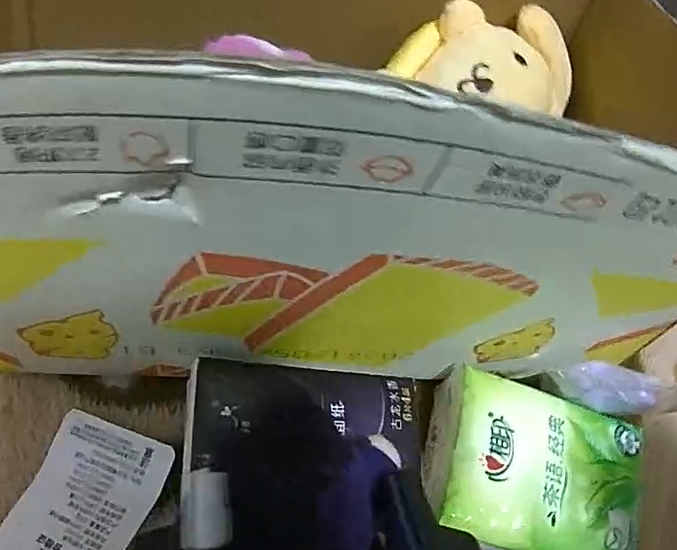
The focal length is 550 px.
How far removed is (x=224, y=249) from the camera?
4.16 inches

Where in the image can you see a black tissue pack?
(303, 405)

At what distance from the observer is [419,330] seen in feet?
0.473

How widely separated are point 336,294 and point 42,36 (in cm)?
17.3

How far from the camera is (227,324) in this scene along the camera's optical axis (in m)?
0.132

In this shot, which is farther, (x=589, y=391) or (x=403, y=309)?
(x=589, y=391)

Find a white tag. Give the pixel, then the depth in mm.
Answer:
(87,492), 132 mm

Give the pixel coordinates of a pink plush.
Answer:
[246, 48]

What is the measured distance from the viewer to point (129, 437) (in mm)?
141

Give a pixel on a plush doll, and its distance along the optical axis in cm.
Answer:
[296,528], 9.2 cm

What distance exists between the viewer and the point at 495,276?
0.125m

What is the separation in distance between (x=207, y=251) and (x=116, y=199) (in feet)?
0.074

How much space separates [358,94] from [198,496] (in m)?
0.073

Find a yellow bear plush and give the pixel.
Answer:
[491, 50]

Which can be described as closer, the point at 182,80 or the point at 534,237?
the point at 182,80

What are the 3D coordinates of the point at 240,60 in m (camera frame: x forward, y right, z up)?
(0.071, -0.013, 0.030)

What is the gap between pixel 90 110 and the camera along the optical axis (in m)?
0.071

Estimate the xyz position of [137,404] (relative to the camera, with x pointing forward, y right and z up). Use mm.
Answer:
(153, -60, -38)

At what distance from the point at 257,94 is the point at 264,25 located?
0.514ft

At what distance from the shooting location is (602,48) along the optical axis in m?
0.202

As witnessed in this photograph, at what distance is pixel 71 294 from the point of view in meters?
0.112

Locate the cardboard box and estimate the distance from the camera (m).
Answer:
[277, 208], 0.097 m

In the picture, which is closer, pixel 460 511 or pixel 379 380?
pixel 460 511
